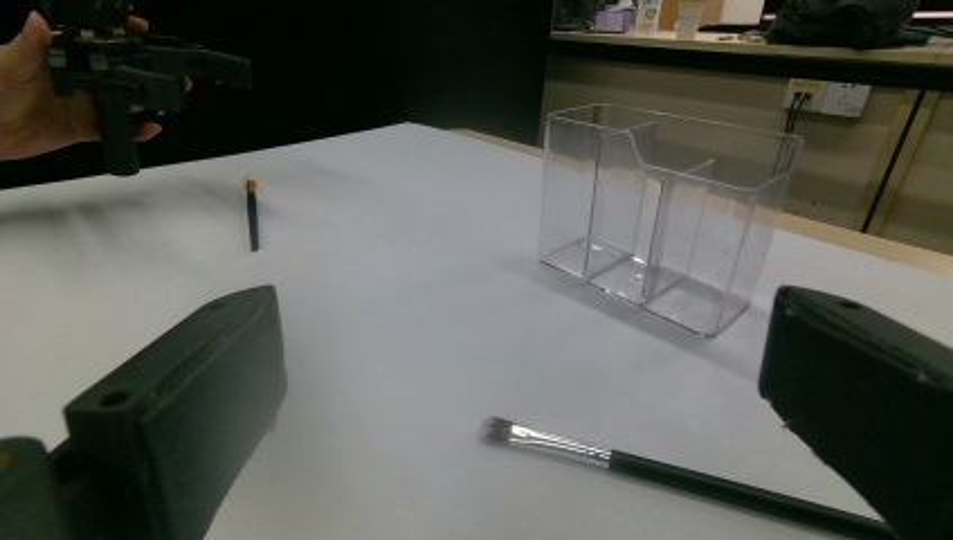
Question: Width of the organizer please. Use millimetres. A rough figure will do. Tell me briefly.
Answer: The estimated width of the organizer is 130 mm.

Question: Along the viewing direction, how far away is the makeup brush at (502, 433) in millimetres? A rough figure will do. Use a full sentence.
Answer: The makeup brush at (502, 433) lies at roughly 202 mm from the camera.

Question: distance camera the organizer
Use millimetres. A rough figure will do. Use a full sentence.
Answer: The picture puts the organizer at a depth of 247 mm.

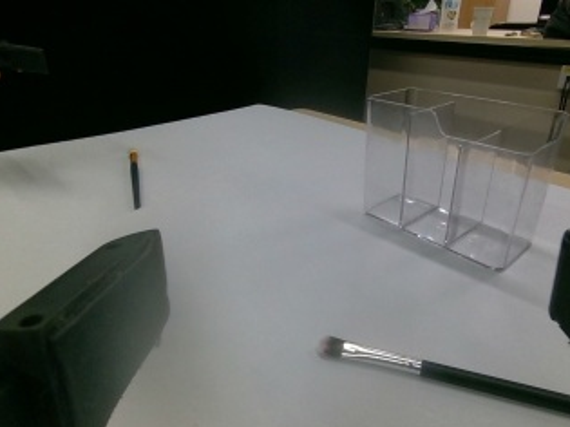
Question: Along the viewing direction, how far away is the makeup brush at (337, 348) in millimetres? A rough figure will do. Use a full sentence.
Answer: The makeup brush at (337, 348) lies at roughly 205 mm from the camera.

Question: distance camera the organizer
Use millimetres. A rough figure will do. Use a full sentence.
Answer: The picture puts the organizer at a depth of 252 mm.

